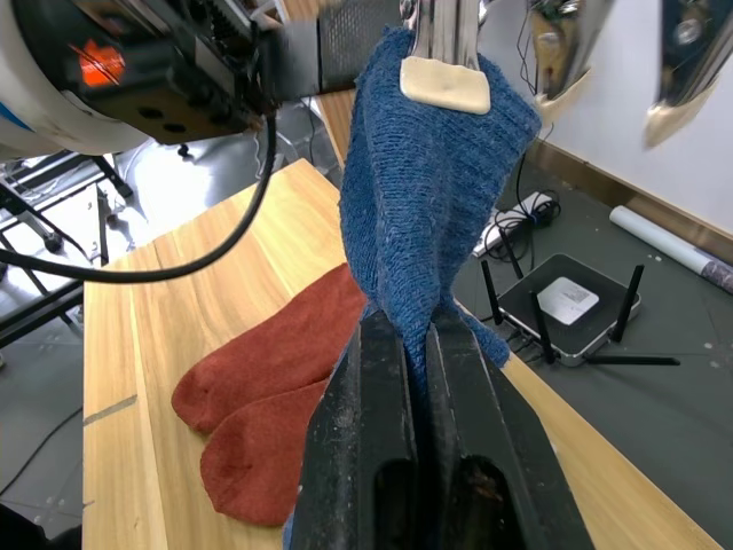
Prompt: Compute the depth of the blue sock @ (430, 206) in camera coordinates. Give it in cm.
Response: roughly 9.1 centimetres

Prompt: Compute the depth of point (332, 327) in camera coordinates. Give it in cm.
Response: roughly 33.8 centimetres

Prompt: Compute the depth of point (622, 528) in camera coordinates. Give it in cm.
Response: roughly 20.6 centimetres

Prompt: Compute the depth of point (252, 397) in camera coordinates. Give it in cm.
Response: roughly 30.9 centimetres

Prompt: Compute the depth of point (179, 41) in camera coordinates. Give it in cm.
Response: roughly 11.0 centimetres

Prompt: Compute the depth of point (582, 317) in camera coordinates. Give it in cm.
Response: roughly 95.7 centimetres

